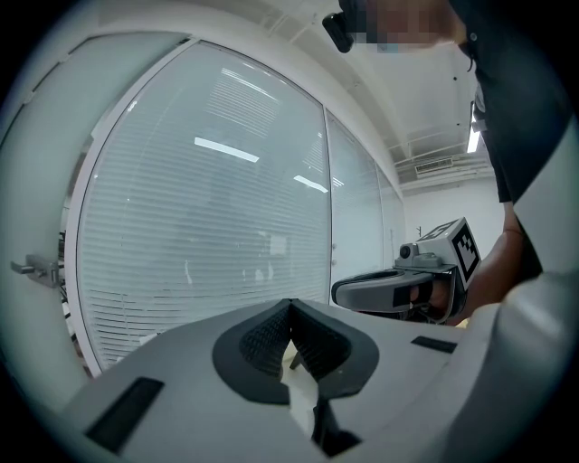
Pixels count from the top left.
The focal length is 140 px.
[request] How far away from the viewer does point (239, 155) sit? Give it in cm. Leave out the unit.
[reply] 48.8
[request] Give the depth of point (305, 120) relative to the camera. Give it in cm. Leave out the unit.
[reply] 75.7
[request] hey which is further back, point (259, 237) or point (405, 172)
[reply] point (405, 172)
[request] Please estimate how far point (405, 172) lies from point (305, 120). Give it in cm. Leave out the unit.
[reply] 349.6
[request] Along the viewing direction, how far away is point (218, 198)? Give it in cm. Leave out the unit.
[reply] 43.7
